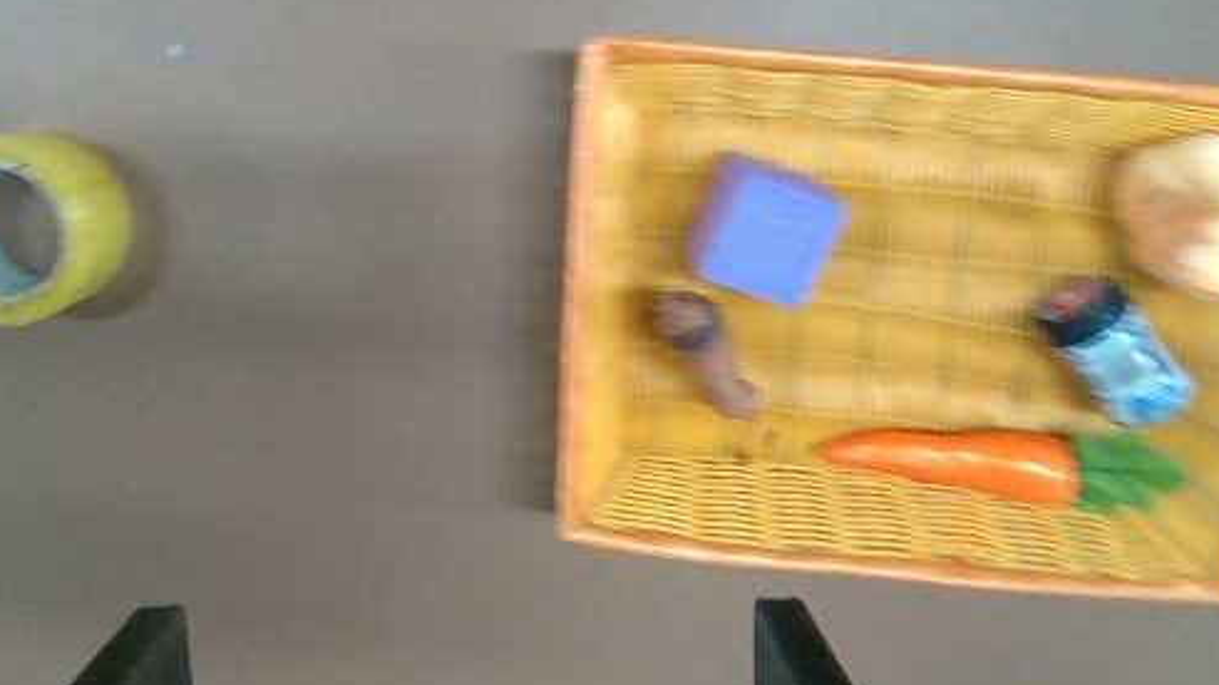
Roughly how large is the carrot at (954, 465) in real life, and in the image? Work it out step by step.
Physical size ≈ 20.3 cm
Edges: (827, 460), (1187, 476)
Size in the image = √((1187 − 827)² + (476 − 460)²) = 360 px
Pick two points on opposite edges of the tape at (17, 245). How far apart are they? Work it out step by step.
Physical size ≈ 10.8 cm
Edges: (17, 135), (17, 323)
Size in the image = 323 − 135 = 188 px
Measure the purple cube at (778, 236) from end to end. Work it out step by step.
Physical size ≈ 7.1 cm
Edges: (701, 208), (827, 255)
Size in the image = √((827 − 701)² + (255 − 208)²) = 134 px
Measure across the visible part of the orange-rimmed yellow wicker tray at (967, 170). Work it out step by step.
Physical size ≈ 28.4 cm
Edges: (918, 576), (958, 66)
Size in the image = √((958 − 918)² + (576 − 66)²) = 512 px
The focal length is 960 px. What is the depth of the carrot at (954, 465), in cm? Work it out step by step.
Depth = focal length × physical size ÷ size in the image = 960 × 20.3 ÷ 360 = 54.1 cm
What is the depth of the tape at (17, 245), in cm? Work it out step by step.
Depth = focal length × physical size ÷ size in the image = 960 × 10.8 ÷ 188 = 55.1 cm
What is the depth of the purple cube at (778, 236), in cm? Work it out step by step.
Depth = focal length × physical size ÷ size in the image = 960 × 7.1 ÷ 134 = 50.9 cm
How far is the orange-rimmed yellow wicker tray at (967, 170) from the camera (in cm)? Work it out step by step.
Depth = focal length × physical size ÷ size in the image = 960 × 28.4 ÷ 512 = 53.2 cm
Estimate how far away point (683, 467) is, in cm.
59.1
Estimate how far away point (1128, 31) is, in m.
0.539
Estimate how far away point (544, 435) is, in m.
0.599
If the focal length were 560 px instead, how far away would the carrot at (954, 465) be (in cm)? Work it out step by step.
Depth = focal length × physical size ÷ size in the image = 560 × 20.3 ÷ 360 = 31.6 cm
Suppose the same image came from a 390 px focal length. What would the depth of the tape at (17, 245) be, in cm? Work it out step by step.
Depth = focal length × physical size ÷ size in the image = 390 × 10.8 ÷ 188 = 22.4 cm
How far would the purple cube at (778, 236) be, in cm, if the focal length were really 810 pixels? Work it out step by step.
Depth = focal length × physical size ÷ size in the image = 810 × 7.1 ÷ 134 = 42.9 cm
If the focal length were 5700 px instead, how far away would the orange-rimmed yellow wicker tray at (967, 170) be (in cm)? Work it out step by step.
Depth = focal length × physical size ÷ size in the image = 5700 × 28.4 ÷ 512 = 316.2 cm
